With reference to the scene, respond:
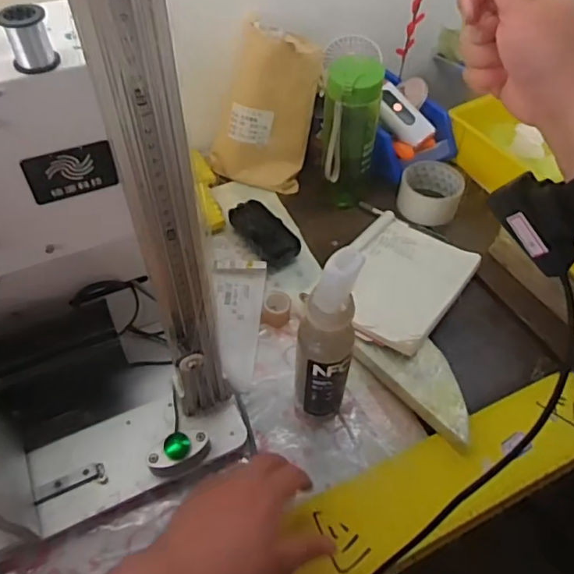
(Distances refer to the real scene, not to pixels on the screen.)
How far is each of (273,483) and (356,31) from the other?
632 mm

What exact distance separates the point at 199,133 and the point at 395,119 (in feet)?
0.957

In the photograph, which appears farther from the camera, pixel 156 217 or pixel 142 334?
pixel 142 334

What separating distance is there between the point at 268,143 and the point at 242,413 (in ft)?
1.260

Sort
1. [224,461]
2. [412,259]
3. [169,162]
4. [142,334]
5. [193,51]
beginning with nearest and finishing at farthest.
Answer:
1. [169,162]
2. [224,461]
3. [142,334]
4. [412,259]
5. [193,51]

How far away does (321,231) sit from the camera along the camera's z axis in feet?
2.441

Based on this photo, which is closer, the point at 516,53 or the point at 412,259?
the point at 516,53

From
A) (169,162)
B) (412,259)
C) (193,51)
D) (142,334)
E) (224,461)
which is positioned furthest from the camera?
(193,51)

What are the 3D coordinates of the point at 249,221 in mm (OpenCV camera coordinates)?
(-49, -86, 702)

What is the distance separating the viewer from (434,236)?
0.715m

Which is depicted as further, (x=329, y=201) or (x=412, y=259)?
(x=329, y=201)

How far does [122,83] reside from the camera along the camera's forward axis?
25.8 cm

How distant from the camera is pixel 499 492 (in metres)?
0.490

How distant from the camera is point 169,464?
19.02 inches

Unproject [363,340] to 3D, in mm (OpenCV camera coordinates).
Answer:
(85, 59, 584)

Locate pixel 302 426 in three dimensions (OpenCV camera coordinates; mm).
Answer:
(16, 144, 553)

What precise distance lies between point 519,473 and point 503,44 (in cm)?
38.0

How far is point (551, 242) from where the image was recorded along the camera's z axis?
1.139 ft

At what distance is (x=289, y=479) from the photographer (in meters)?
0.416

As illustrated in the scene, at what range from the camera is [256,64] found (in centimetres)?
68.0

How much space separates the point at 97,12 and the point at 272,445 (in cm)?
41.9

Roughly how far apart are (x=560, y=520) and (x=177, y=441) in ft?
1.686

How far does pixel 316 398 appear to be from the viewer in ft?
1.691
